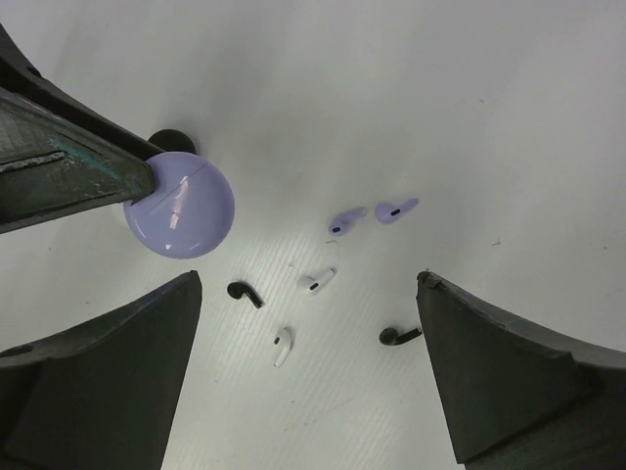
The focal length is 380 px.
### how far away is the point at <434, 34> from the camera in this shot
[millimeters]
294 millimeters

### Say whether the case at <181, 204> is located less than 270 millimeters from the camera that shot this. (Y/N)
Y

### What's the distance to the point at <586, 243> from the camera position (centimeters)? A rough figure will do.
27 centimeters

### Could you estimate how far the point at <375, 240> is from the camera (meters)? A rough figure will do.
0.30 meters

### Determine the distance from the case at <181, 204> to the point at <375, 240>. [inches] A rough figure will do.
7 inches

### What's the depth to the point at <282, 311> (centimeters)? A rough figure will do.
32 centimeters

